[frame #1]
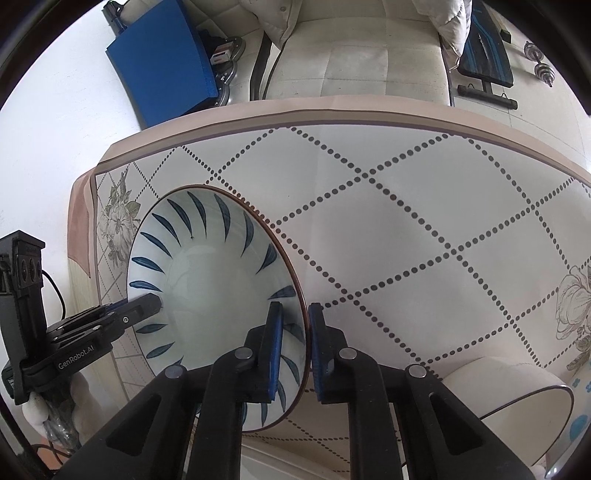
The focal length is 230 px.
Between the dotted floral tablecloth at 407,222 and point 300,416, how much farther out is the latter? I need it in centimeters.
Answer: The depth gap between the dotted floral tablecloth at 407,222 and the farther point 300,416 is 3.7 cm.
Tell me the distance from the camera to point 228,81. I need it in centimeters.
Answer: The distance from the camera to point 228,81 is 48.0 cm.
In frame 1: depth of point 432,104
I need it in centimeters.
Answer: The distance between the lens and point 432,104 is 10.1 cm.
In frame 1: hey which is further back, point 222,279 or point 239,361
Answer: Given point 222,279 and point 239,361, the farther one from the lens is point 222,279.
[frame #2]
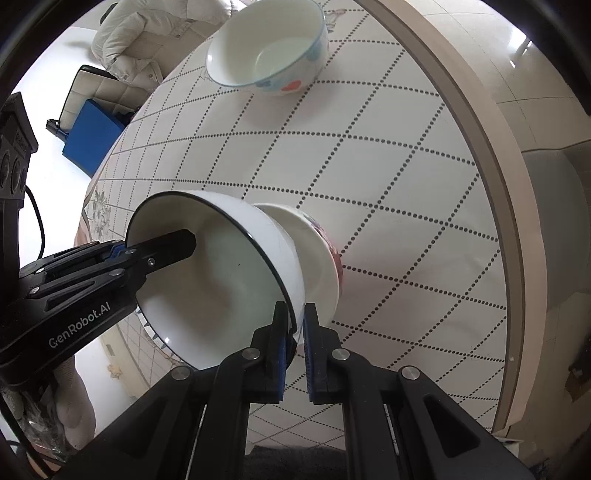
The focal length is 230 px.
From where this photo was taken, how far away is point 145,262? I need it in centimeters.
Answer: From where the picture was taken, point 145,262 is about 10.4 cm away.
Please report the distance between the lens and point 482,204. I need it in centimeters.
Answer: From the look of it, point 482,204 is 13.1 cm from the camera.
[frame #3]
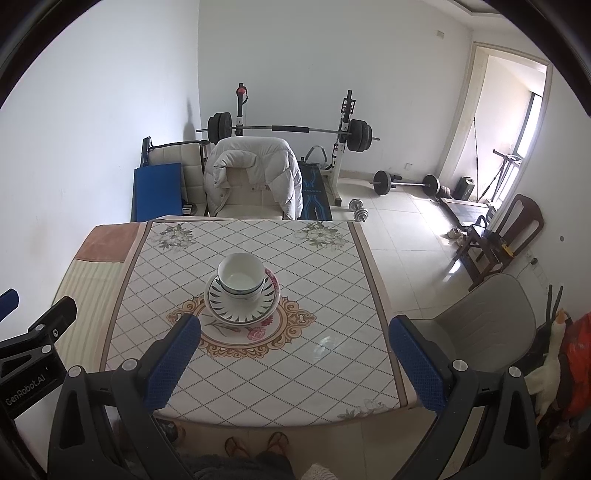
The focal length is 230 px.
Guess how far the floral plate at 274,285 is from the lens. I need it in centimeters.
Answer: The camera is separated from the floral plate at 274,285 by 58.7 cm.
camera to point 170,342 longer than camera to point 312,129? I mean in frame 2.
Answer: no
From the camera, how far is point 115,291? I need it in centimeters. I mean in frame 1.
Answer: From where the picture was taken, point 115,291 is about 25.5 cm away.
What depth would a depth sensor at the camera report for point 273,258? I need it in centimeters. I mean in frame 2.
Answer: Relative to the camera, point 273,258 sits at a depth of 9.5 cm.
